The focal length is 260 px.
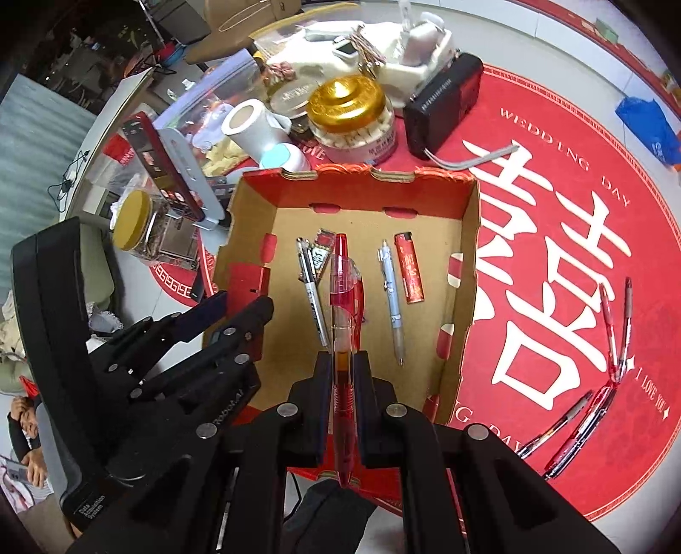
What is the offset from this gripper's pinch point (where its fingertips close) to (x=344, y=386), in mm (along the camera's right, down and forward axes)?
(0, 8, -12)

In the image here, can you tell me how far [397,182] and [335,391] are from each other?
0.19 metres

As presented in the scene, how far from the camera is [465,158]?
274 mm

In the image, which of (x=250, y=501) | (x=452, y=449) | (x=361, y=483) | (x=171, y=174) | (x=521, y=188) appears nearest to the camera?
(x=250, y=501)

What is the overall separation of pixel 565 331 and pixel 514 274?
0.10m

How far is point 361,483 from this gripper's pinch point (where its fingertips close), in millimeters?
148

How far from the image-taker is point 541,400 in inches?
8.51

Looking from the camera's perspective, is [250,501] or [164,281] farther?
[164,281]

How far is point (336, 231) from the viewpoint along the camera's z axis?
306mm

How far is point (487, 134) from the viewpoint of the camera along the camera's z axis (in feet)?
0.88

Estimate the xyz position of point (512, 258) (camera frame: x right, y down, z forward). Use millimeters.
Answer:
(188, -37, 248)

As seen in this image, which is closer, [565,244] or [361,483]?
[361,483]

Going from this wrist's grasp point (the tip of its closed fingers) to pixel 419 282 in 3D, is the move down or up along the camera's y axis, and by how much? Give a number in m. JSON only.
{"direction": "up", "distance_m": 0.045}

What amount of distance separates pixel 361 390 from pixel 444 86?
0.971 feet

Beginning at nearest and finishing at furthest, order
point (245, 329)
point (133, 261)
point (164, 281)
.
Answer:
point (245, 329)
point (164, 281)
point (133, 261)

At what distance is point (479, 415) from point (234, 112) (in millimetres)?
476

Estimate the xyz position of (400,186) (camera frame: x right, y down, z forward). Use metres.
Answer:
(0.054, -0.098, 0.228)

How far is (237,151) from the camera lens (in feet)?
1.15

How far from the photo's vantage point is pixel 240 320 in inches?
5.68

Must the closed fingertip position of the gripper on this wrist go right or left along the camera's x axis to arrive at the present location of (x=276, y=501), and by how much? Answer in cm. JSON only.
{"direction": "left", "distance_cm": 1.7}

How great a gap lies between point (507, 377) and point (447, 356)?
0.08 metres

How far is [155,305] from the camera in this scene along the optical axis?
100.0 cm

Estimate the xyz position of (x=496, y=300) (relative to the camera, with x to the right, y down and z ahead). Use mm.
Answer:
(165, 10, 248)

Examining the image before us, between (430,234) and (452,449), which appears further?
(430,234)

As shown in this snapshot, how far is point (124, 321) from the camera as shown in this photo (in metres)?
1.09

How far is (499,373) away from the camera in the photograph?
0.24 metres

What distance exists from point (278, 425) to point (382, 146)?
0.30m
